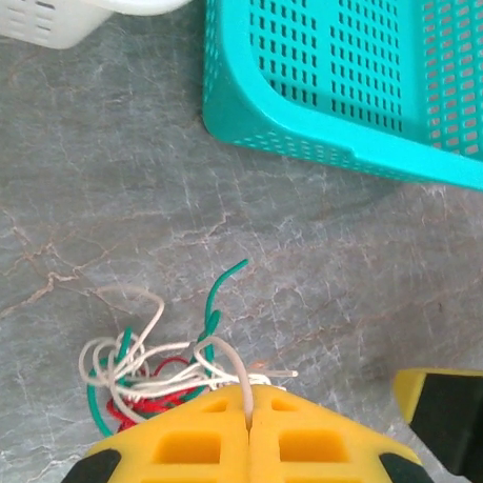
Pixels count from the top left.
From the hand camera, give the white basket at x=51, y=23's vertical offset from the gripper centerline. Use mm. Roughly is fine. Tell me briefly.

About 85 mm up.

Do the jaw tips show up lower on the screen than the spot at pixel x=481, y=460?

Nope.

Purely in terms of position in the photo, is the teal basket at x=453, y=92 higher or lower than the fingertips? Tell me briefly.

In the photo, the teal basket at x=453, y=92 appears higher than the fingertips.

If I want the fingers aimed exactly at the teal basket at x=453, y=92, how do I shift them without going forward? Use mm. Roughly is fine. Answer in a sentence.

Shift 163 mm right and 45 mm up.

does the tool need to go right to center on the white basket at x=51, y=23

Nope

